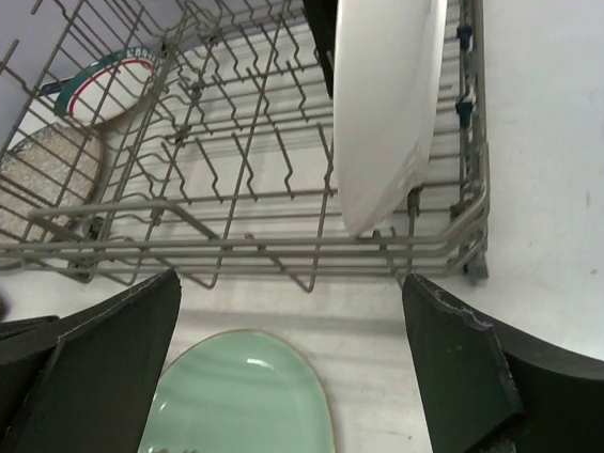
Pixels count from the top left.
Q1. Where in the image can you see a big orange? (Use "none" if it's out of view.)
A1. none

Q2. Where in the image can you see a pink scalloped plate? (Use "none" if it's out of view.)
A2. none

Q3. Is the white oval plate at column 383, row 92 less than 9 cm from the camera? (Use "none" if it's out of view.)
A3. no

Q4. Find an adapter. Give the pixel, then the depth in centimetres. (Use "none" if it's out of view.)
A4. none

